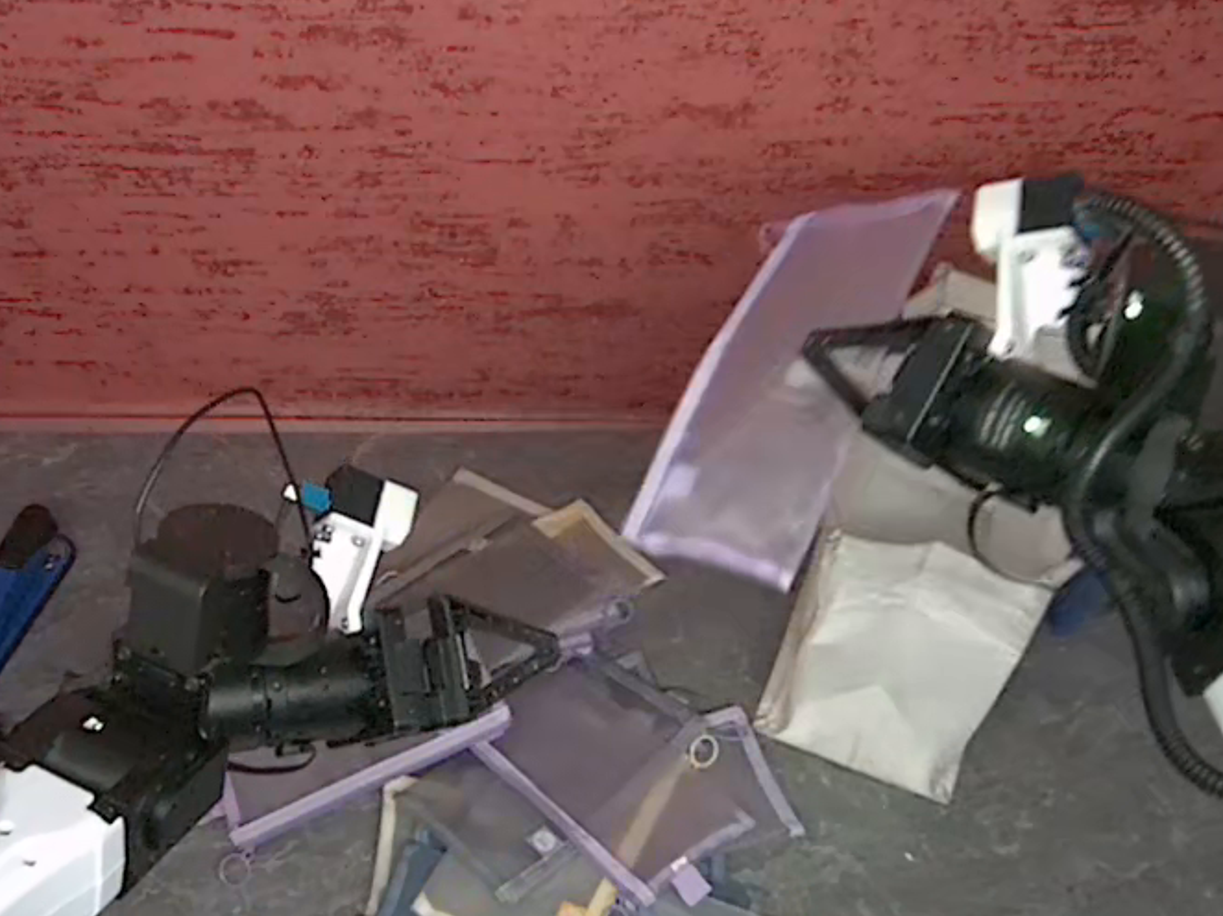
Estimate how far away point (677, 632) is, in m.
1.097
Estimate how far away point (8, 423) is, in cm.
126.4
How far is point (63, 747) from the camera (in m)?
0.588
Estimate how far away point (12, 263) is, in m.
1.121
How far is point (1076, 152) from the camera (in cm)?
103.9
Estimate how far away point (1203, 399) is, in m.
0.511
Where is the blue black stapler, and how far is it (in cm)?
(32, 551), 108.1 cm
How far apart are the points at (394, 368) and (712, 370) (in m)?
0.508
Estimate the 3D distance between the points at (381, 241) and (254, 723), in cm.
56.3
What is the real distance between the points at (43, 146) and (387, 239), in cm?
27.7
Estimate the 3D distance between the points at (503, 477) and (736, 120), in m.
0.357
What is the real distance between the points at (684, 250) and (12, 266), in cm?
56.2
